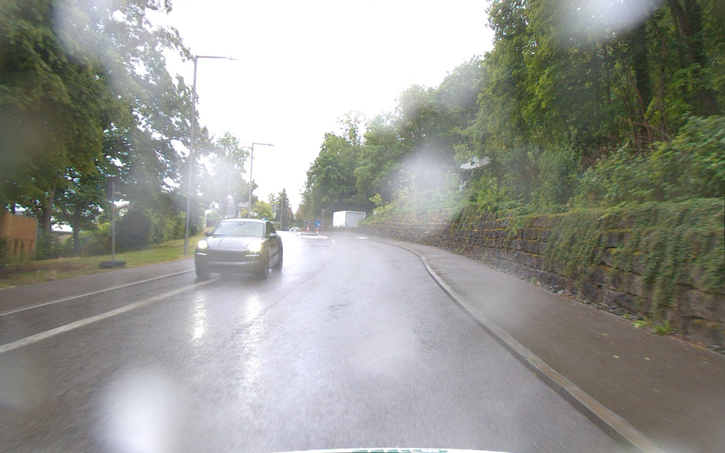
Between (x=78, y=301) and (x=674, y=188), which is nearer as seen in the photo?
(x=674, y=188)

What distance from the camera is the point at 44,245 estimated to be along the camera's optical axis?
29.0 m

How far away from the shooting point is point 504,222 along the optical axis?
76.7ft

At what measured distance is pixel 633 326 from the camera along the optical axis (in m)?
9.43

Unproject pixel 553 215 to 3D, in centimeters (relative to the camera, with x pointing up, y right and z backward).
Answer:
(19, 520, -1712)

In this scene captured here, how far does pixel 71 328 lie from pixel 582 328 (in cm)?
763

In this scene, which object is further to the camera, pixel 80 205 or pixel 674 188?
pixel 80 205

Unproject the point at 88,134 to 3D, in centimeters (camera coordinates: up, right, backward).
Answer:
(216, -723, -1573)

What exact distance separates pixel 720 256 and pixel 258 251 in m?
12.2

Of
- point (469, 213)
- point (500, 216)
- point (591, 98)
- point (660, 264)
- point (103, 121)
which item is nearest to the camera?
point (660, 264)

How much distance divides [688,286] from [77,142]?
47.3ft

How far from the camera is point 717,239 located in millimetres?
8039

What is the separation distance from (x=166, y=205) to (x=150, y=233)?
3.69m

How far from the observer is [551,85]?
2581 centimetres

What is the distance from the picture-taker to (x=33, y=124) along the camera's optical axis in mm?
15503

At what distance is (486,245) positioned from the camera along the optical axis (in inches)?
1022

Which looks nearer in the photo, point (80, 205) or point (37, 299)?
point (37, 299)

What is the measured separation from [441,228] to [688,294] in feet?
117

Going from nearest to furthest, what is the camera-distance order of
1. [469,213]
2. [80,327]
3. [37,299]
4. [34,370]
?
[34,370] → [80,327] → [37,299] → [469,213]

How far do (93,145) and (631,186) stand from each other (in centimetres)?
1305

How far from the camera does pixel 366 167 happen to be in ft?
260

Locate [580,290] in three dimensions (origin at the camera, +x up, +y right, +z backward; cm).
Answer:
(-135, 448, -1283)

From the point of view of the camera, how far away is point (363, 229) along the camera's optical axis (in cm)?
7318
